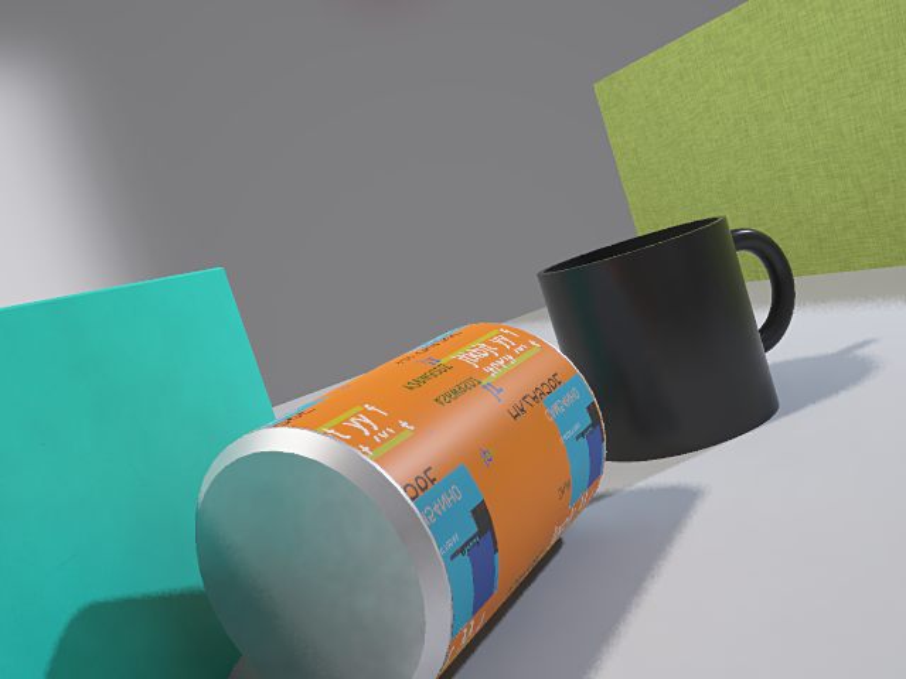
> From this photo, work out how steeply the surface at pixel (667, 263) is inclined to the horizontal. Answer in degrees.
90
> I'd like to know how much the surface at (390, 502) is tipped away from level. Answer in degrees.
72
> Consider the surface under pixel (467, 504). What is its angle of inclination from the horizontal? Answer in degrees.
80
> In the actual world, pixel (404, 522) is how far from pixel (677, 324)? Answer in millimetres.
171
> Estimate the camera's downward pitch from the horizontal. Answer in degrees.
6
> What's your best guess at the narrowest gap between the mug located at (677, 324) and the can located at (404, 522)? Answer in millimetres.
56
